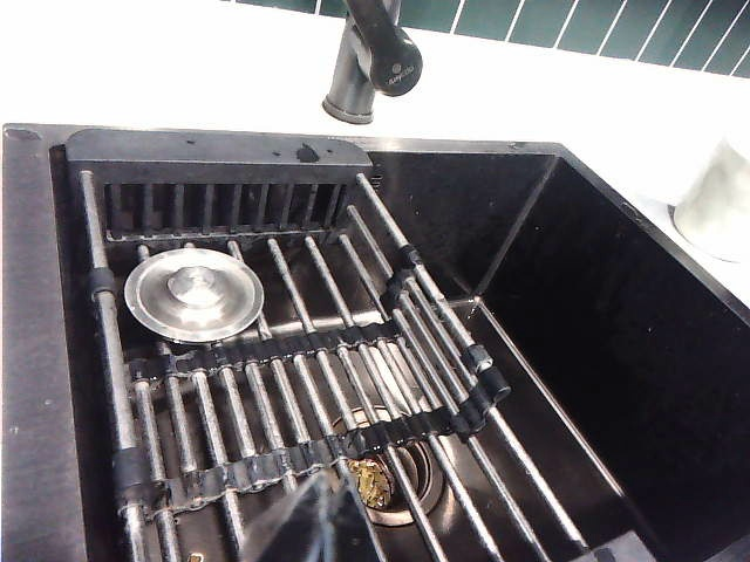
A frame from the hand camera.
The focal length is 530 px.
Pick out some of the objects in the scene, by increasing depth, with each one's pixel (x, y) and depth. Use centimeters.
metal dish drying rack: [258, 409]; 31.9 cm
metal sink strainer lid: [182, 295]; 34.1 cm
black faucet: [374, 54]; 38.6 cm
metal sink drain: [386, 504]; 47.2 cm
white cup: [714, 216]; 48.0 cm
black kitchen sink: [621, 432]; 50.9 cm

